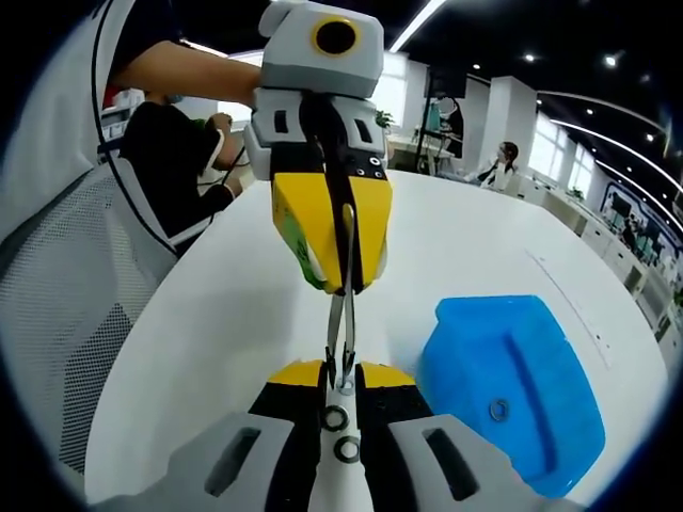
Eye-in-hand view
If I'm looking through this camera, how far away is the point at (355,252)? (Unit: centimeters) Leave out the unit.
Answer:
8.4
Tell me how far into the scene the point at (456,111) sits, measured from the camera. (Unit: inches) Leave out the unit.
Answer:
70.6
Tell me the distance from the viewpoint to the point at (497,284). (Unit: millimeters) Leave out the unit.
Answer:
248
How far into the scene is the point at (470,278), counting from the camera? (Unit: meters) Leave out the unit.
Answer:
0.253
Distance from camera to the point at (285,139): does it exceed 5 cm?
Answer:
Yep.
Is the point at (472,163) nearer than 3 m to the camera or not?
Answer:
Nope.
